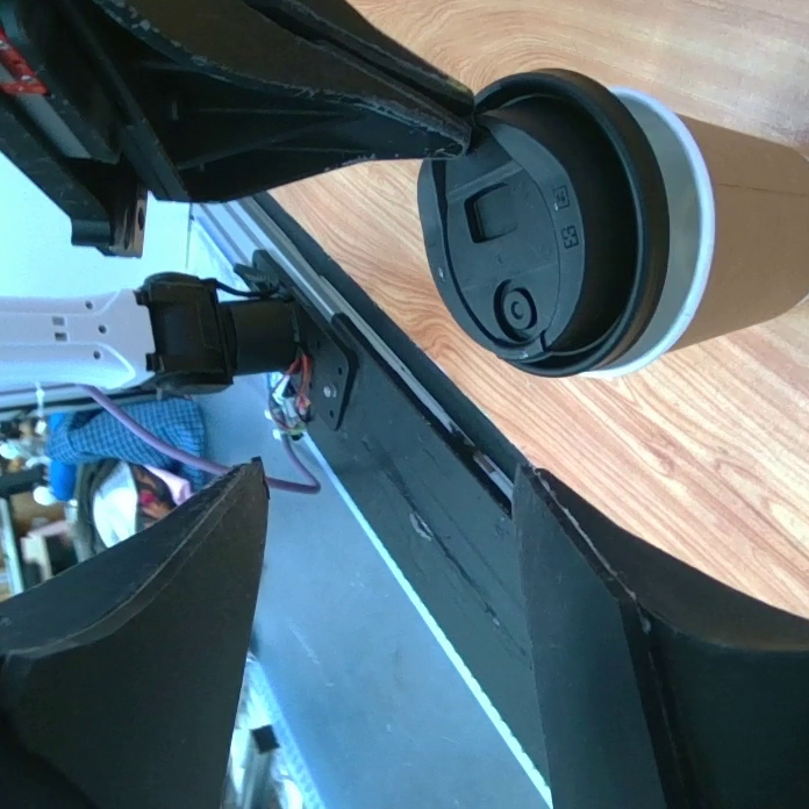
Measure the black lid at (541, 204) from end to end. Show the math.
Real size ≈ 8.5 cm
Edges: (514, 75), (578, 372)
Size in the image = √((578 − 514)² + (372 − 75)²) = 304 px
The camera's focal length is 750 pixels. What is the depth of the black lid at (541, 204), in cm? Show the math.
Depth = focal length × real size ÷ size in the image = 750 × 8.5 ÷ 304 = 21.0 cm
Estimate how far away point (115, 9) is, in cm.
12.4
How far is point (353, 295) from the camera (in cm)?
56.7
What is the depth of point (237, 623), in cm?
11.6
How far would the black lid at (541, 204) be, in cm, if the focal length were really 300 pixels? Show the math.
Depth = focal length × real size ÷ size in the image = 300 × 8.5 ÷ 304 = 8.4 cm
